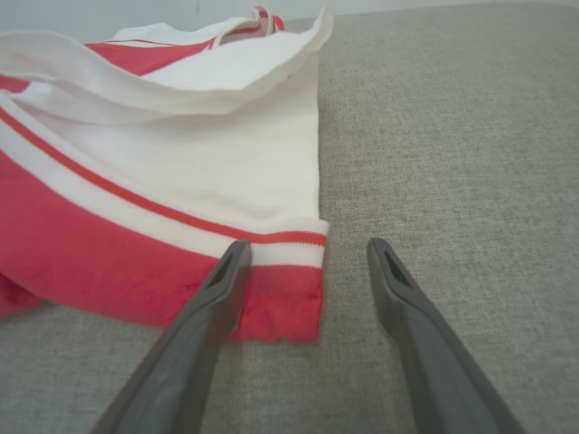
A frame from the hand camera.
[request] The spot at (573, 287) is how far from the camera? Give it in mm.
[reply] That's 85 millimetres.
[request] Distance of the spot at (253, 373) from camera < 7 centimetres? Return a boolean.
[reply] false
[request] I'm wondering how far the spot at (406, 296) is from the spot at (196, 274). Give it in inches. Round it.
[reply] Estimated: 3 inches.
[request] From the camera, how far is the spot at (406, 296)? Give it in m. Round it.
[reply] Approximately 0.08 metres.
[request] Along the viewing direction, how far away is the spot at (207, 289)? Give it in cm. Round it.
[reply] It's 9 centimetres away.
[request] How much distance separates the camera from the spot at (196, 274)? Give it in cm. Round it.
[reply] It's 11 centimetres away.
